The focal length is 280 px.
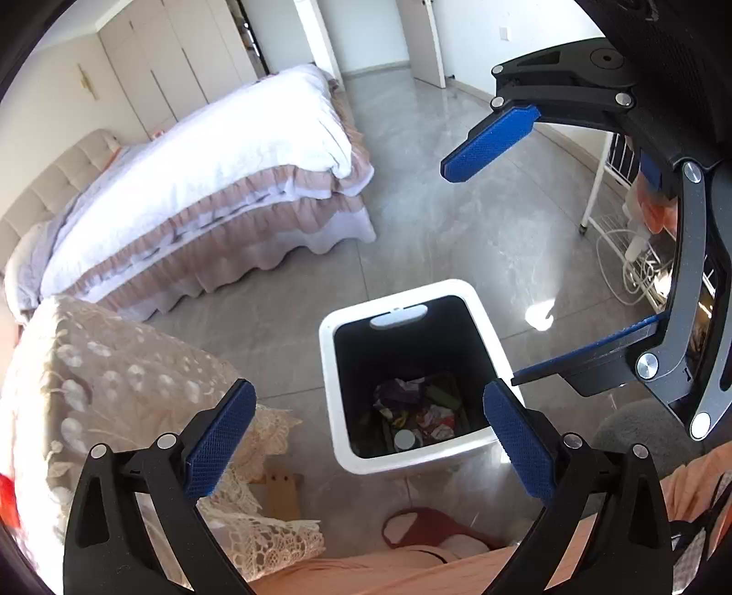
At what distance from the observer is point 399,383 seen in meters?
0.547

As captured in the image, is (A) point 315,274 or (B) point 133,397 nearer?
(B) point 133,397

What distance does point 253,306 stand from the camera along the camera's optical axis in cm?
81.6

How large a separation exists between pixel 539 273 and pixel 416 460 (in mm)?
632

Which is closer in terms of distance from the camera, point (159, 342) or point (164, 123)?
point (159, 342)

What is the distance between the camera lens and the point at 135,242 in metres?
0.629

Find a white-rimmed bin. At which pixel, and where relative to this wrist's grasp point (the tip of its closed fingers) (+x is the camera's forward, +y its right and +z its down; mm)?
[331,367], offset (192, -42, 36)

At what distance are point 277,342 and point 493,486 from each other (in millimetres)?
623

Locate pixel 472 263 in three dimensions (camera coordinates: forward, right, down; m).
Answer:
(0.721, 0.286, -0.116)

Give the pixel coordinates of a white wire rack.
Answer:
(617, 229)

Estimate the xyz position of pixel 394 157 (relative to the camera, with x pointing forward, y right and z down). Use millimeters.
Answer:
(1148, 122, -678)

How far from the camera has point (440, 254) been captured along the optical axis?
76.3 centimetres

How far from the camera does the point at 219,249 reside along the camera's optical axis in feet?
2.458

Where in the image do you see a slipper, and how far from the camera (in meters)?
(426, 526), 0.384 meters

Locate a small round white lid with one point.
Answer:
(404, 438)

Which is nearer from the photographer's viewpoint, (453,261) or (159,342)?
(159,342)

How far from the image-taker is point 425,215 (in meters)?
0.868

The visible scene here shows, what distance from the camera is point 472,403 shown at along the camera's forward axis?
1.520ft

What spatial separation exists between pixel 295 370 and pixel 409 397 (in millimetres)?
292

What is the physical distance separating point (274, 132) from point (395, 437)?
0.670 metres

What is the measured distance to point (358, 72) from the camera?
2805 mm

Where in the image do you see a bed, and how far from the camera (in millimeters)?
[219,184], 571 millimeters
